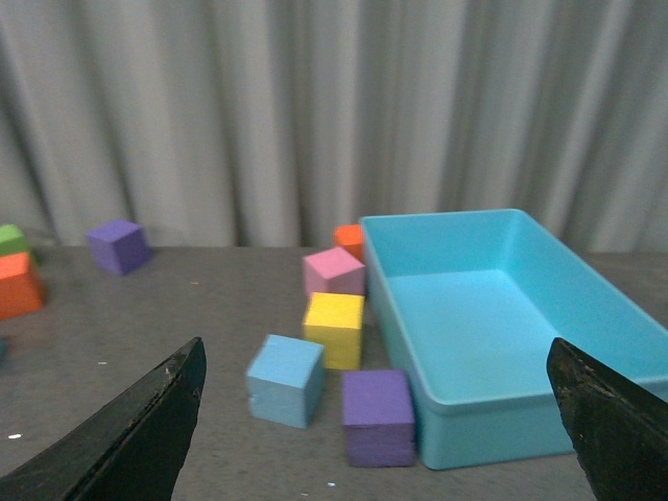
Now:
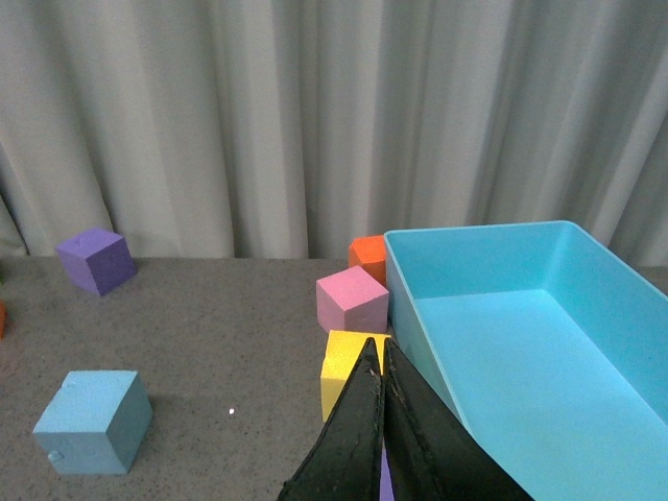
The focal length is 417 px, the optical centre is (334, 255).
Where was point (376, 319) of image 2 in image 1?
[353, 289]
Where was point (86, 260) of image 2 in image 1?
[111, 244]
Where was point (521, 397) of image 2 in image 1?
[469, 348]
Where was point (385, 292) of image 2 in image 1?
[361, 266]
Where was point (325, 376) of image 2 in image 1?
[308, 323]
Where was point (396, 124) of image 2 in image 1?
[373, 130]
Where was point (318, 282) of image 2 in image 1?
[306, 259]
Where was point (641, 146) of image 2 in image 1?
[578, 147]
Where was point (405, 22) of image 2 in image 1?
[377, 45]
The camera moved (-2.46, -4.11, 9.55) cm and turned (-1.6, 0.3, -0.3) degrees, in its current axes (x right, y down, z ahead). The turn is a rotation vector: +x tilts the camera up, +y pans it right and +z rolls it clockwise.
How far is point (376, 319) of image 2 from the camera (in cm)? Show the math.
Match in image 1: (353, 289)
Lens distortion: small
With the camera's turn undone = (353, 289) rotated by (1.6, -0.3, 0.3) degrees = (351, 277)
Shift in y = 277 - 319 = -42 px
Pixels from centre = 277 - 255 = 22 px
Depth = (focal length × move down - pixels from centre × move ahead) / shift = (417 × (-4.11) - 22 × 9.55) / (-42) = (-1713.87 - 210.1) / (-42) = -1923.97 / (-42) = 45.8 cm
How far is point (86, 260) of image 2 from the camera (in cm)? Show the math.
Match in image 1: (111, 244)
Lens distortion: small
With the camera's turn undone = (111, 244) rotated by (1.6, -0.3, 0.3) degrees = (108, 231)
Shift in y = 231 - 260 = -29 px
Pixels from centre = 231 - 255 = -24 px
Depth = (focal length × move down - pixels from centre × move ahead) / shift = (417 × (-4.11) - (-24) × 9.55) / (-29) = (-1713.87 - (-229.2)) / (-29) = -1484.67 / (-29) = 51.2 cm
